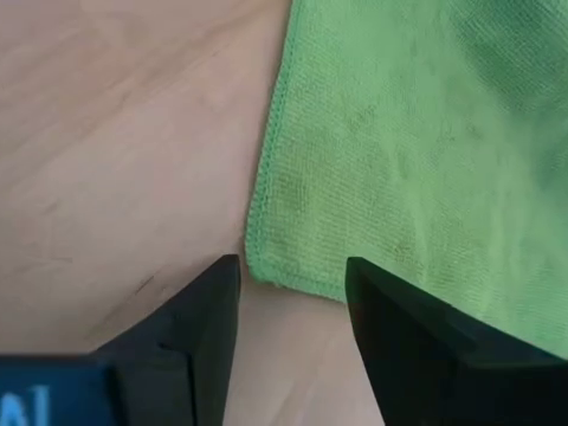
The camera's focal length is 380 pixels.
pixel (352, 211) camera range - 139 mm
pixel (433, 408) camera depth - 67 mm
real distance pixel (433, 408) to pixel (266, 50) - 107 mm
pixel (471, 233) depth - 194 mm
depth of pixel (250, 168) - 115 mm
